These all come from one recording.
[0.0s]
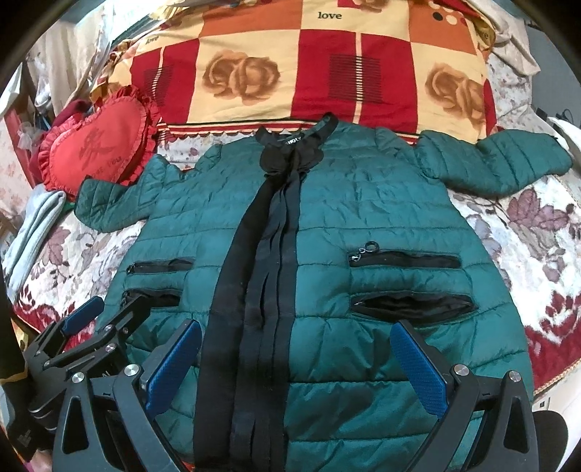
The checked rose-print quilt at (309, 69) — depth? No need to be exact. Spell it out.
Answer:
fifteen inches
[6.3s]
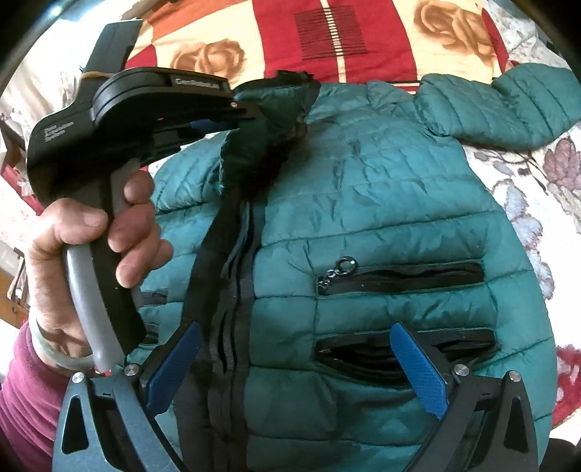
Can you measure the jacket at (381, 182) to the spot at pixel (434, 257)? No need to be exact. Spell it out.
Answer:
three inches
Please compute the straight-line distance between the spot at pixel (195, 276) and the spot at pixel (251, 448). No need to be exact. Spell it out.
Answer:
six inches
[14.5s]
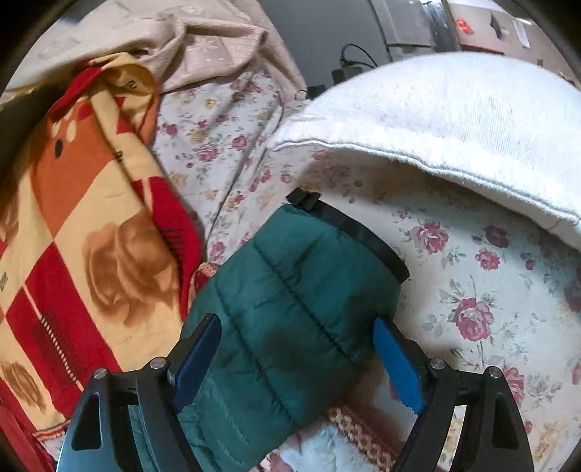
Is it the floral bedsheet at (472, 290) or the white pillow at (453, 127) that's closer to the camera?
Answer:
the white pillow
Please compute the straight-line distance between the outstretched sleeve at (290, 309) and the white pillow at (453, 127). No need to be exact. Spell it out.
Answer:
five inches
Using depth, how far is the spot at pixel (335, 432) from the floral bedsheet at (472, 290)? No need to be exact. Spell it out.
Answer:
five inches
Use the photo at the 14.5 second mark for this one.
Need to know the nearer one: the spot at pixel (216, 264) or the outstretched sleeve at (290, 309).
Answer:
the outstretched sleeve at (290, 309)
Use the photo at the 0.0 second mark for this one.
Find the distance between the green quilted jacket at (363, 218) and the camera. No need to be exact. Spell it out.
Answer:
nine inches
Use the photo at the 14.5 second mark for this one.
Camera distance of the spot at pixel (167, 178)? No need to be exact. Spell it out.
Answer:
eleven inches
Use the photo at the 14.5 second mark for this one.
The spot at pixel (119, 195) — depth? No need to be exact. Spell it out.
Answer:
nine inches
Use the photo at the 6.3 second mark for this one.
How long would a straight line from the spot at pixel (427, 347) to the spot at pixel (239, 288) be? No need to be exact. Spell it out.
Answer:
five inches
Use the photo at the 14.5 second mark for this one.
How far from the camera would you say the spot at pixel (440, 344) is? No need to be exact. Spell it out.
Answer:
four inches
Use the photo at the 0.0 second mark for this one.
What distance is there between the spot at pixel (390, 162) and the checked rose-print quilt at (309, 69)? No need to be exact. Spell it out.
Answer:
twelve inches
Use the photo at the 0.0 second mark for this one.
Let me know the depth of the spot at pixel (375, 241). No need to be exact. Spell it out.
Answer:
eight inches
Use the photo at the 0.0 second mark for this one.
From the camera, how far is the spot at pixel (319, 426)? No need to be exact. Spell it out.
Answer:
five inches
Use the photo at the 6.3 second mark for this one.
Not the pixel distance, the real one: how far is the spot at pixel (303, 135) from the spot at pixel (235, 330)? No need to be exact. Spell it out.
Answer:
ten inches
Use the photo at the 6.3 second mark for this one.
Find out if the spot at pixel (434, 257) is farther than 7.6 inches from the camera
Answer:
nope
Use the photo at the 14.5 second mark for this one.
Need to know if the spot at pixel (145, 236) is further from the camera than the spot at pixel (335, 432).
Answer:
yep
